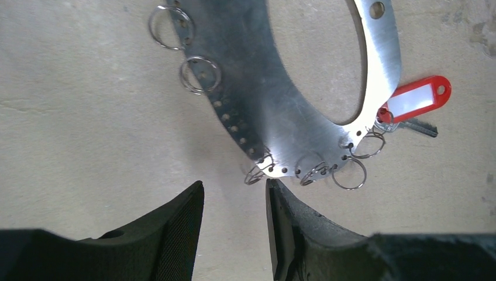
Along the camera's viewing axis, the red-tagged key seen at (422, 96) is 6.6 in out.
